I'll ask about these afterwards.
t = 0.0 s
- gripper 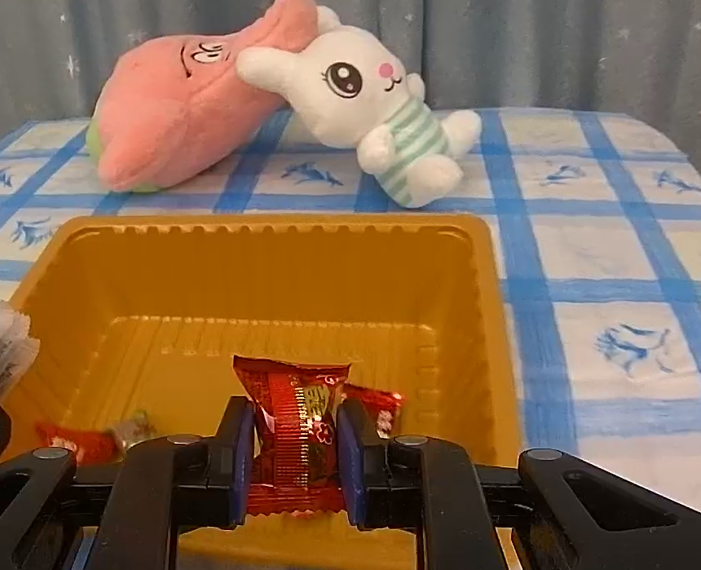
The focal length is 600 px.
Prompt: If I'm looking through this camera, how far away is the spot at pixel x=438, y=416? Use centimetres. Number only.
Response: 31.8

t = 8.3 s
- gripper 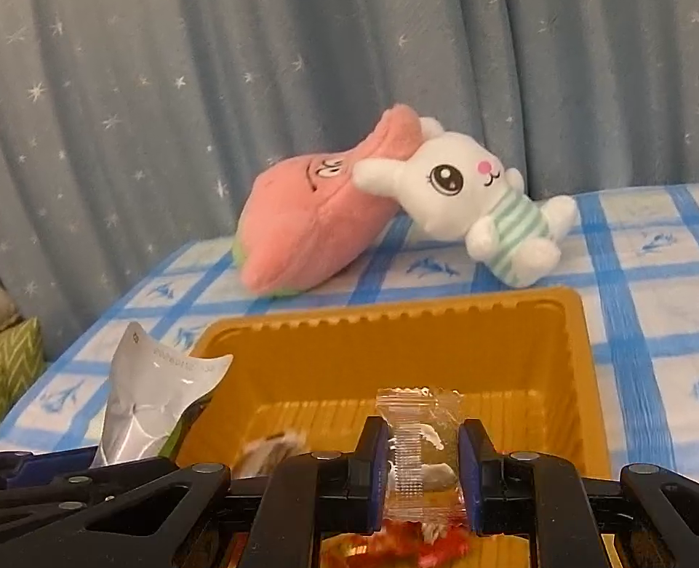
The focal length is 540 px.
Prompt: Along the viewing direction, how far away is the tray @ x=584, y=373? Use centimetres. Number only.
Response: 25.8

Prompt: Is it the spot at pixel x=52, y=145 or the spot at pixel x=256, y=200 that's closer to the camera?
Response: spot at pixel x=256, y=200

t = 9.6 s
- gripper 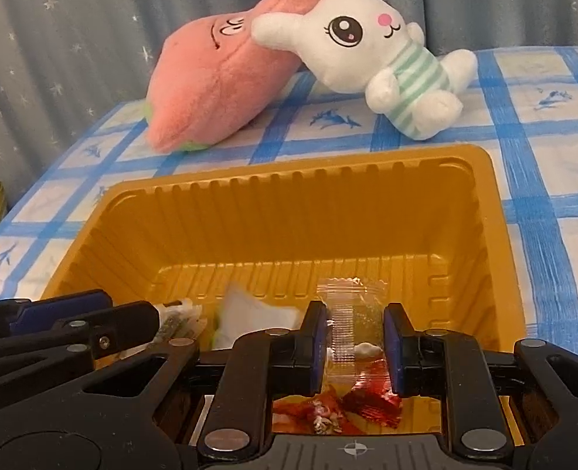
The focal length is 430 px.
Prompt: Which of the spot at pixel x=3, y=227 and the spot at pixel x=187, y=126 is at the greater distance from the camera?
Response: spot at pixel x=3, y=227

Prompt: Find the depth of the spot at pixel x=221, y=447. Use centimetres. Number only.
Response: 5.8

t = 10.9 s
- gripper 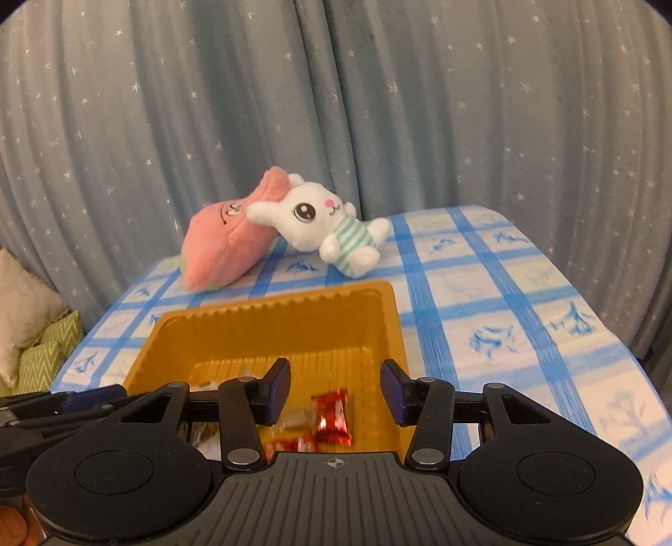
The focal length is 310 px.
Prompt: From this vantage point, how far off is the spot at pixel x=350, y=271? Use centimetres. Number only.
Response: 42.0

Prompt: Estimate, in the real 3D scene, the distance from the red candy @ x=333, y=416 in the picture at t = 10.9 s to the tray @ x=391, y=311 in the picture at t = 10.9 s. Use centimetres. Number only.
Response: 10.2

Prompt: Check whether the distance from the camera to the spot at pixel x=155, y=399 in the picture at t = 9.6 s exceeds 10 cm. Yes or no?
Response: no

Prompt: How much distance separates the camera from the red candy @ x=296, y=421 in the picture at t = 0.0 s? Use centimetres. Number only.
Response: 13.4

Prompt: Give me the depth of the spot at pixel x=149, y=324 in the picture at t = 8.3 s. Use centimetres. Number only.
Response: 59.8

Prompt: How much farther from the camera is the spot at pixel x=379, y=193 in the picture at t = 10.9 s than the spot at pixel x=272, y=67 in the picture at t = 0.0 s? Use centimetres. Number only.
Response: 19.8

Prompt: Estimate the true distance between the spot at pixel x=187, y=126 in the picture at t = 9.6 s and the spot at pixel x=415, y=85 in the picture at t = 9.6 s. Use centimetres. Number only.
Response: 20.0

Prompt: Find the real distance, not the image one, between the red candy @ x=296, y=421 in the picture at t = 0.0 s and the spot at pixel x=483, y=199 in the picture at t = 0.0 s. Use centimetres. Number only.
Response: 39.7

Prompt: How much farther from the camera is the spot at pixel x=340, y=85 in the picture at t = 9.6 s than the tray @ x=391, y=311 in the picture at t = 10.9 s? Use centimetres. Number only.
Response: 7.3

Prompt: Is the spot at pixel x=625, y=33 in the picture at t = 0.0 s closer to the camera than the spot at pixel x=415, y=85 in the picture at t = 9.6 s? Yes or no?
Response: no

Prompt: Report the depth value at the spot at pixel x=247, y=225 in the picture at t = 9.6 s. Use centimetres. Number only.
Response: 29.0

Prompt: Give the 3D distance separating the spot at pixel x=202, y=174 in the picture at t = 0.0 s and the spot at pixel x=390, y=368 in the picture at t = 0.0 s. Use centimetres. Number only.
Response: 30.0

